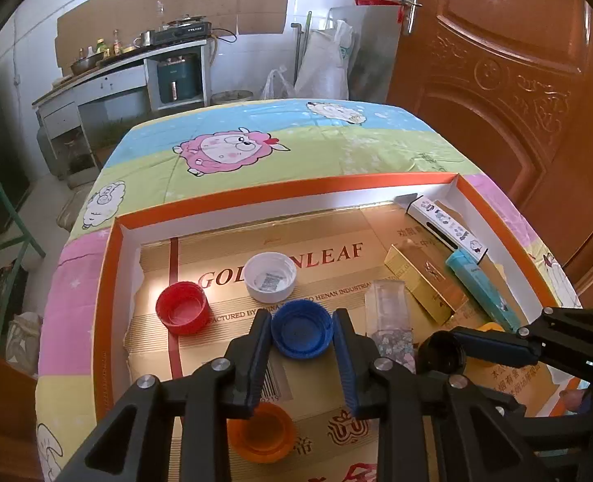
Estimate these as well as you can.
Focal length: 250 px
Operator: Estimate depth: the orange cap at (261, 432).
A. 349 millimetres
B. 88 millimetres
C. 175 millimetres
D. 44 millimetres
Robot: B.
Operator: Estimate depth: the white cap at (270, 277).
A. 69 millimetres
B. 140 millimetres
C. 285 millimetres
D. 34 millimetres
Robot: B.
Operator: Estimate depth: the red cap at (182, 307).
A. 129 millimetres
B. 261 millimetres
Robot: A.
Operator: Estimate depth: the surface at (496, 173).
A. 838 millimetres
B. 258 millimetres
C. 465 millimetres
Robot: C.
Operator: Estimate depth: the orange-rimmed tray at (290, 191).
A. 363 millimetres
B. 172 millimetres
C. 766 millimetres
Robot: B.
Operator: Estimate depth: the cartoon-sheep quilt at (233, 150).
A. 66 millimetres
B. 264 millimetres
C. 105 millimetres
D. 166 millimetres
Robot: B.
